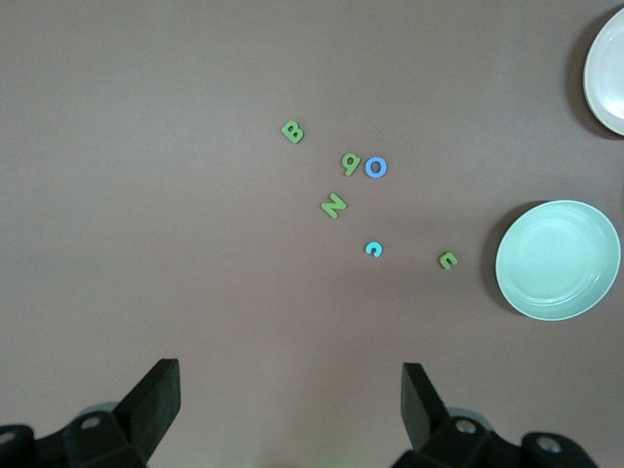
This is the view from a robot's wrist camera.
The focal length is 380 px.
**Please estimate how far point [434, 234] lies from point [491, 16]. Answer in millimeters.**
341 mm.

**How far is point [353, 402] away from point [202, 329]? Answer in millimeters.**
297 mm.

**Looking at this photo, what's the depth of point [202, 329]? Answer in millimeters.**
650 mm.

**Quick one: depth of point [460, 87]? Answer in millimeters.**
581 mm.

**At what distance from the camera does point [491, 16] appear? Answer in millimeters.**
564 mm.

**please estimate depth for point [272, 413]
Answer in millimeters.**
678 mm.

